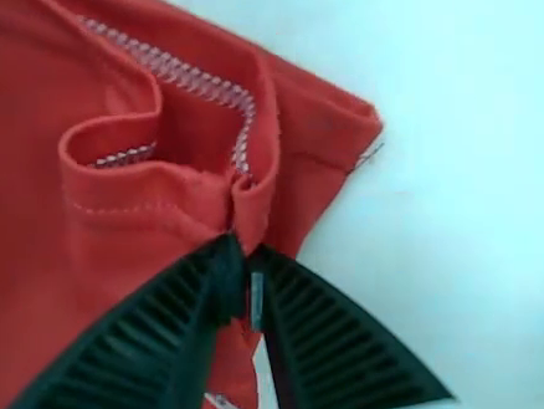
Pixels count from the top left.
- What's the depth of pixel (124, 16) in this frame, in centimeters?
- About 15.6 cm
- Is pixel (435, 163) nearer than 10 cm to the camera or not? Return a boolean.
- False
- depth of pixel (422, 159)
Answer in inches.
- About 7.4 in
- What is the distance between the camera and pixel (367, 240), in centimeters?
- About 20.1 cm
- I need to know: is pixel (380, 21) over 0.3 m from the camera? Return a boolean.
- False
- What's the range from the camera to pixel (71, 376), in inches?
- About 3.5 in
